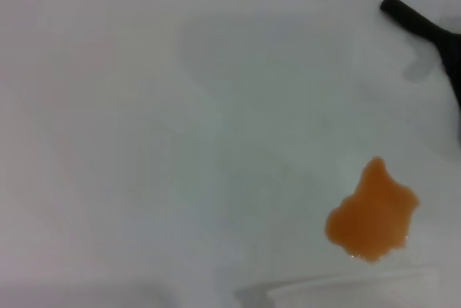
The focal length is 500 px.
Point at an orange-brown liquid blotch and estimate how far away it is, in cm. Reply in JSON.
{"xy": [372, 213], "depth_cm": 28.1}
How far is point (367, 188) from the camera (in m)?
0.287
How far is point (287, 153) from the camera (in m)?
0.286
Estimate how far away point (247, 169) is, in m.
0.277
